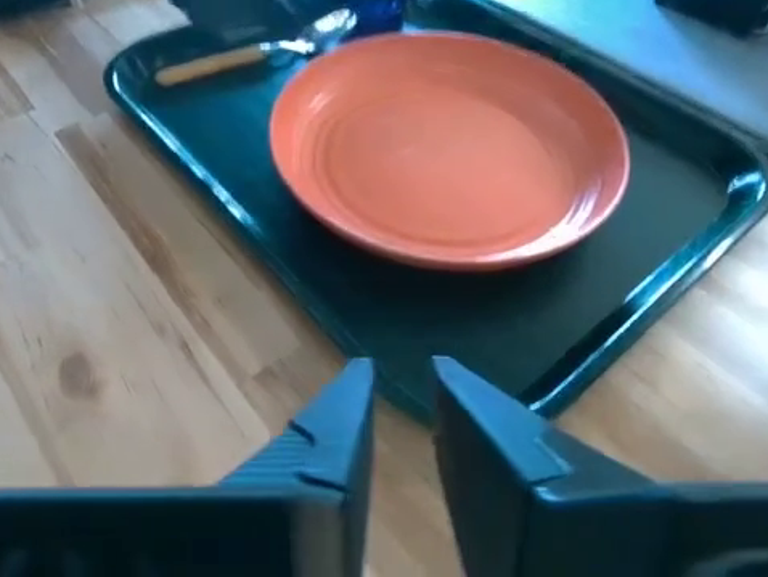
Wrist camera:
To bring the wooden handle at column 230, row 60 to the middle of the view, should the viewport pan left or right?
left

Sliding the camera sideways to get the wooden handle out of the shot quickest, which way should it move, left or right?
right

